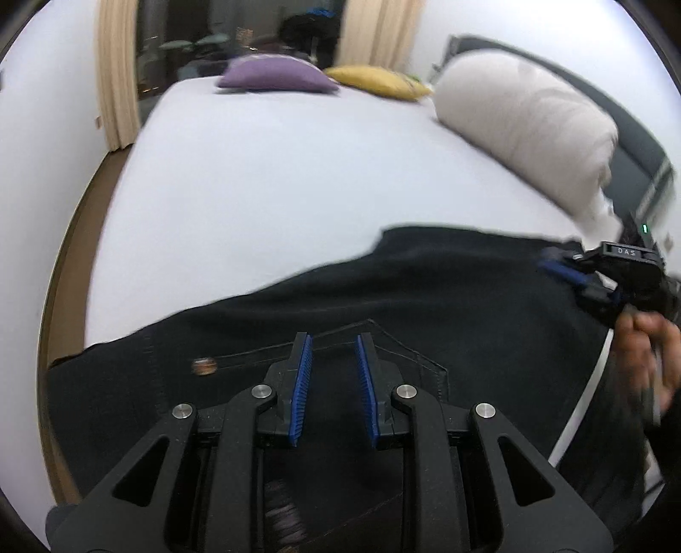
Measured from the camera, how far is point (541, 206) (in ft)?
1.641

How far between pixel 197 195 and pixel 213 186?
2.7 cm

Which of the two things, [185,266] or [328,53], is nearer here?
[185,266]

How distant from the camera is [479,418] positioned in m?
0.061

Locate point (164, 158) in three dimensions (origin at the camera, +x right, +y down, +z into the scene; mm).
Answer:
(-288, -202, 343)

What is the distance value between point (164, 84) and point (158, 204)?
9.409ft

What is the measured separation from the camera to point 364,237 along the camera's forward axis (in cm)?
27.5

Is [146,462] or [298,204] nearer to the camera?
[146,462]

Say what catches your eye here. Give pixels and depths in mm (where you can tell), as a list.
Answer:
- yellow cushion [375,81]: 923 mm
- rolled duvet [524,123]: 489 mm
- bed [277,179]: 328 mm
- pants [426,306]
- purple cushion [275,79]: 695 mm
- rivet [203,366]

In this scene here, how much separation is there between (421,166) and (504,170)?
37.9cm

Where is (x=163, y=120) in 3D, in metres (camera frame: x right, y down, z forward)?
(-0.452, -0.416, 0.491)

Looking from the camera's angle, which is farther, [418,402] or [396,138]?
[396,138]

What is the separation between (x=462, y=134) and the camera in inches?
28.74

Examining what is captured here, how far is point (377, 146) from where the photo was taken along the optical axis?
47.4cm

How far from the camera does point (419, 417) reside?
65mm

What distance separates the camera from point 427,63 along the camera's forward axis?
1.986m

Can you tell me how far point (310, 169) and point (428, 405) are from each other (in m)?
0.353

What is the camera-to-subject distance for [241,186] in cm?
30.5
